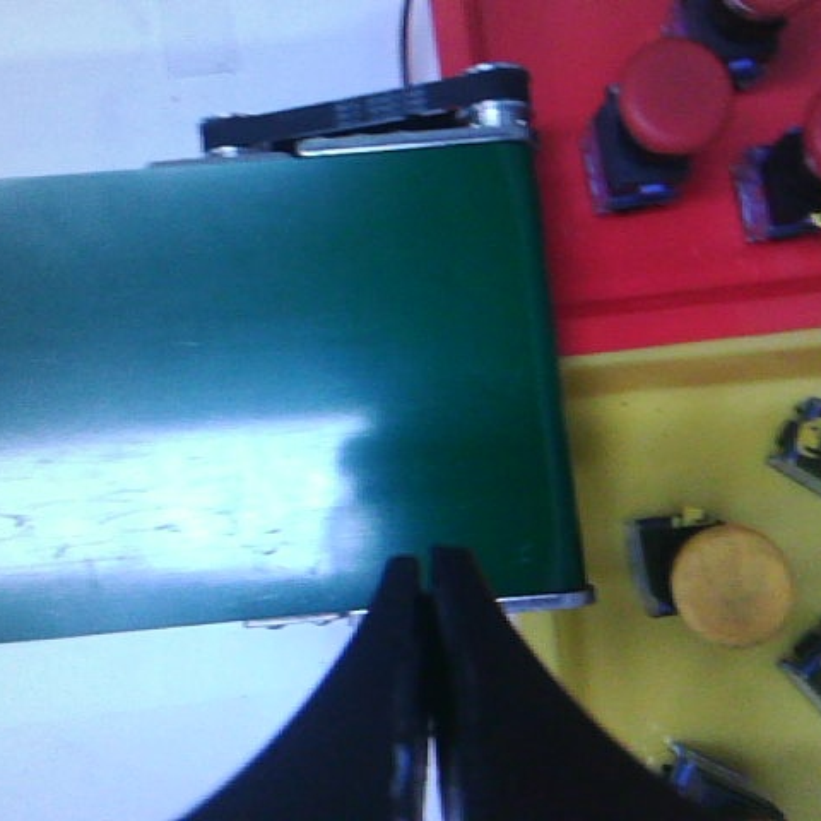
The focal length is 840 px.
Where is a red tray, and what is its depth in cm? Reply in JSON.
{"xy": [664, 274], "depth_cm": 35.0}
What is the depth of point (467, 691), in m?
0.079
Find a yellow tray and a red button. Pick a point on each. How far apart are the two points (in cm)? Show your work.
Yellow tray: pixel (673, 426), depth ≈ 34.6 cm
Red button: pixel (676, 86), depth ≈ 27.7 cm
Difference in the image plane ≈ 11.6 cm
Depth difference = 34.6 - 27.7 = 6.9 cm
Total distance = √(difference in the image plane² + depth difference²) = √(11.6² + 6.9²) = 13.5 cm
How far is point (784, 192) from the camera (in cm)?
31.7
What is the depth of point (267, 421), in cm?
27.3
